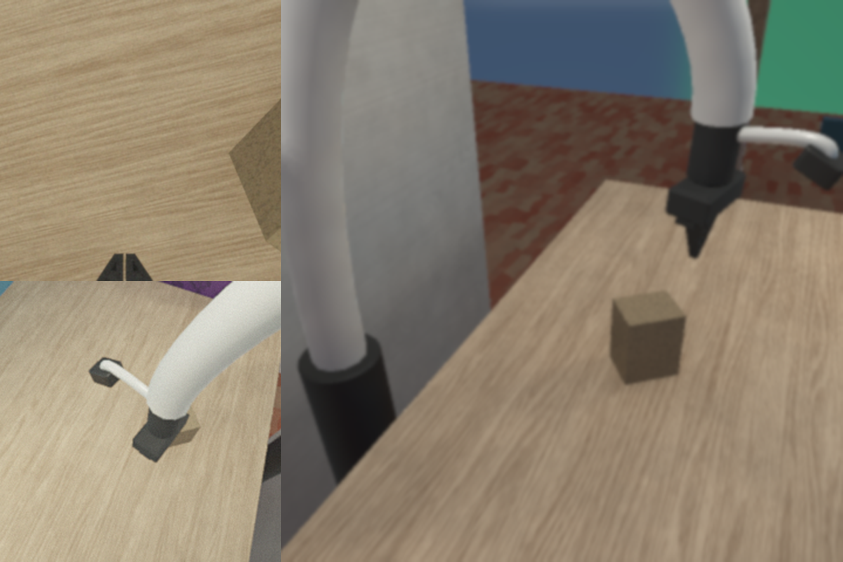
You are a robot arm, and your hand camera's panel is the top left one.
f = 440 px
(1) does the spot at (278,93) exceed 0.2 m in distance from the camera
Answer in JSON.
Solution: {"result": true}
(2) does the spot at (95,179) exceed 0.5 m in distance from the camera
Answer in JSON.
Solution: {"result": false}
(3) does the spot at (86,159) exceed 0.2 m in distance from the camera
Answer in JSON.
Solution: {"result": true}
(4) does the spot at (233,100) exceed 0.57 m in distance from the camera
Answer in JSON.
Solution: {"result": false}
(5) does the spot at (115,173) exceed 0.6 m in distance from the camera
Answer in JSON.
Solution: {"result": false}
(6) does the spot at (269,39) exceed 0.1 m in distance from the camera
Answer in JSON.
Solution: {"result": true}
